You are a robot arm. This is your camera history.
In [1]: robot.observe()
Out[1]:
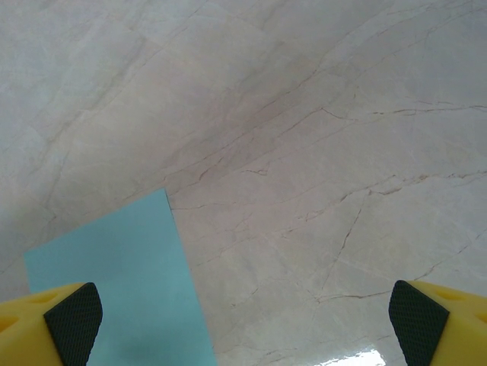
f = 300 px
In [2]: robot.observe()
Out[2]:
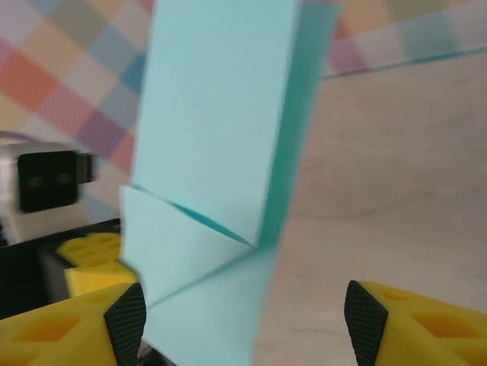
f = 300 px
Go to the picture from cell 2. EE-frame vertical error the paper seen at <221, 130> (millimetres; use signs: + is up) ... 38
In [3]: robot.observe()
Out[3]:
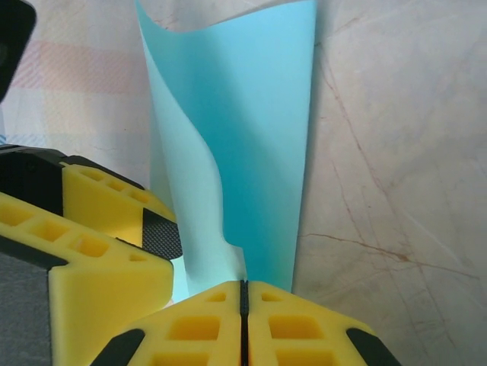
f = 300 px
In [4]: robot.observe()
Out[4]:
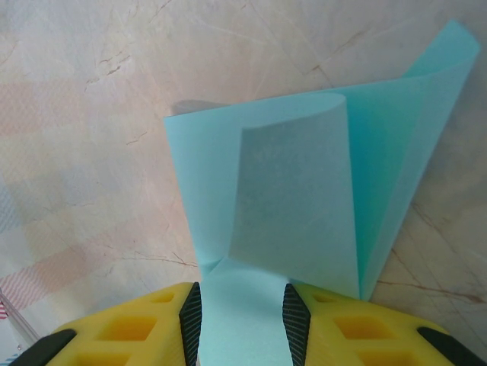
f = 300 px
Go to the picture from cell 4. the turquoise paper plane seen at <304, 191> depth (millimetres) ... 78
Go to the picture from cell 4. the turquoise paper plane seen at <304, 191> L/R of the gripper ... right
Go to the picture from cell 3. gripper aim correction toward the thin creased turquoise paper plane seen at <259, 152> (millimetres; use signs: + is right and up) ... 5, 39
